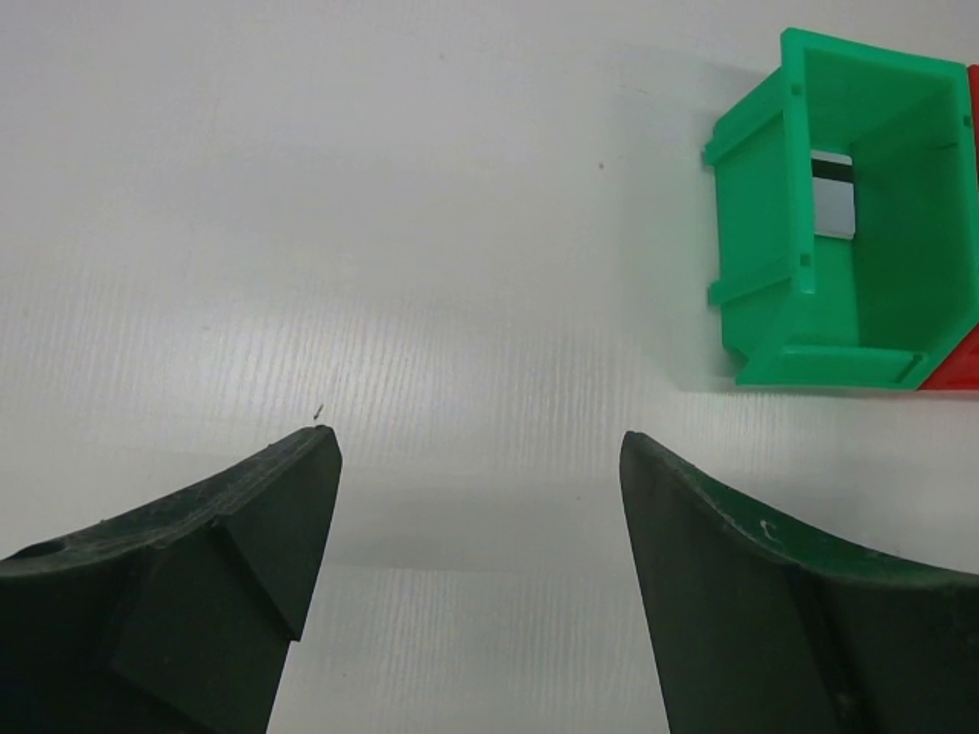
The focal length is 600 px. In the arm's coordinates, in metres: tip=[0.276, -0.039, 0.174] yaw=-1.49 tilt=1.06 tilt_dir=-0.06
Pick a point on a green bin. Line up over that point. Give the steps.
Green bin: at (757, 260)
Where the gripper would land: (412, 449)
Offset right in the image ≈ 0.176 m
Offset up in the image ≈ 0.101 m
Image right, in the arm's axes = (cos(yaw), sin(yaw)) = (cos(-1.49), sin(-1.49)) = (0.081, -0.997)
Image up, in the arm's axes = (-sin(yaw), cos(yaw)) = (0.997, 0.081)
Move = offset right · image right + offset up · image up = 0.176 · (0.081, -0.997) + 0.101 · (0.997, 0.081) = (0.115, -0.167) m
New position = tip + move = (0.276, -0.039) + (0.115, -0.167) = (0.391, -0.206) m
Length of the move = √(0.115² + (-0.167)²) = 0.203 m
Lined up before moving (within 0.02 m)? 0.203 ≥ 0.02, so no
